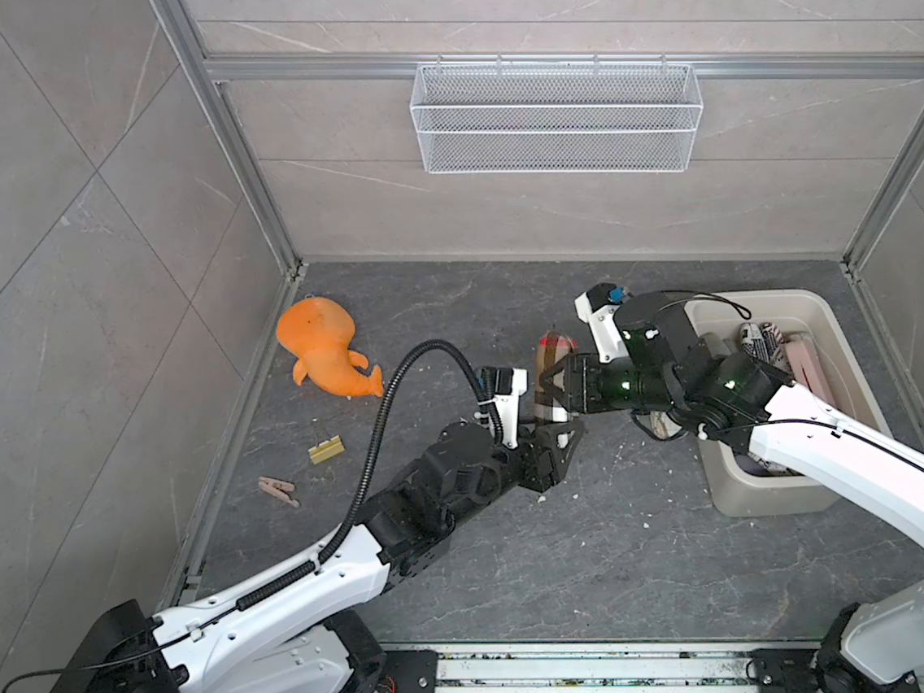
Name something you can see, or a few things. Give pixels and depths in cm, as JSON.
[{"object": "wooden clothespin", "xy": [282, 490], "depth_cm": 91.2}, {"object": "white wire mesh basket", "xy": [452, 105], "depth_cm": 93.8}, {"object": "small yellow clip", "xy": [333, 446], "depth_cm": 95.3}, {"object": "orange plush toy", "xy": [319, 331], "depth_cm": 101.6}]
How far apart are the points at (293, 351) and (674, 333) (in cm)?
72.5
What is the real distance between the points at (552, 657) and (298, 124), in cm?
92.8
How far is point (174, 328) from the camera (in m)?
0.902
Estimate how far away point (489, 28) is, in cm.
89.7
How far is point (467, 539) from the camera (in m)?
0.872
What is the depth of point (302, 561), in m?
0.507
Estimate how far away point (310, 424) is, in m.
0.990
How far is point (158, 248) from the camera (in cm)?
85.1
